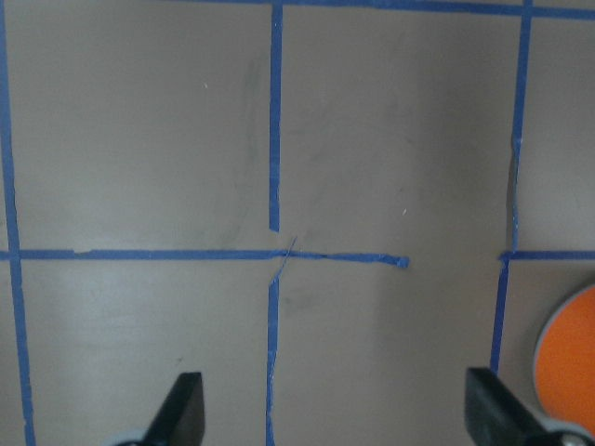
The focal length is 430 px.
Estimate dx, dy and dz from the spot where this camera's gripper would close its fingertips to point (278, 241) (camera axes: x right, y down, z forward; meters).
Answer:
(-0.032, -0.042, 0.259)

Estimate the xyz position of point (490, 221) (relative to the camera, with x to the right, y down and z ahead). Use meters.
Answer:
(0.192, -0.003, 0.432)

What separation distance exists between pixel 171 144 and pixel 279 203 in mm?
114

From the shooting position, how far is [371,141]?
0.41m

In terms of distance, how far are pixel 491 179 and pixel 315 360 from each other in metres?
0.25

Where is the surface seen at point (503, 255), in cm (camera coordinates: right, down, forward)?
(20.8, 3.1, 43.8)

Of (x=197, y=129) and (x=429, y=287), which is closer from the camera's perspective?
(x=197, y=129)

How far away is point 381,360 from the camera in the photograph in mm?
447

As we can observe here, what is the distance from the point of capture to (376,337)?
44.2cm

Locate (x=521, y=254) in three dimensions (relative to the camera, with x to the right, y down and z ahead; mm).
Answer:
(227, 30, 439)

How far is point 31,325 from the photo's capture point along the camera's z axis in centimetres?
41.5

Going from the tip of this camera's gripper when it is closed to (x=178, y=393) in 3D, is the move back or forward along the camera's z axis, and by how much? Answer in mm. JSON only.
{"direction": "back", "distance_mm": 32}

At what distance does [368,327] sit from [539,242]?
0.638 ft

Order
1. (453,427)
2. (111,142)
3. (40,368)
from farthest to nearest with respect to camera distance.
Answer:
1. (453,427)
2. (40,368)
3. (111,142)

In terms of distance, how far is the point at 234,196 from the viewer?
410 mm

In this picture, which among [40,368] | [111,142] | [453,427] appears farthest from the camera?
[453,427]

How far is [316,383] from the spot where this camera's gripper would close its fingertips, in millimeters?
304

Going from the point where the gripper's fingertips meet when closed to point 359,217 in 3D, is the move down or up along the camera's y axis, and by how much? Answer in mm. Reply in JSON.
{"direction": "up", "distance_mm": 64}

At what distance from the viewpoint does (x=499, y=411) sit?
12.0 centimetres

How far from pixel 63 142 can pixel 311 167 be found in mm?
228

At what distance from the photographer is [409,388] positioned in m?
0.45

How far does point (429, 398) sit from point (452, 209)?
0.20 m

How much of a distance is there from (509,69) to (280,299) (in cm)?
31.3

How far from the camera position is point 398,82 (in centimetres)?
40.4

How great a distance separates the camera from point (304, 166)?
1.345 feet

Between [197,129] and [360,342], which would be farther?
[360,342]
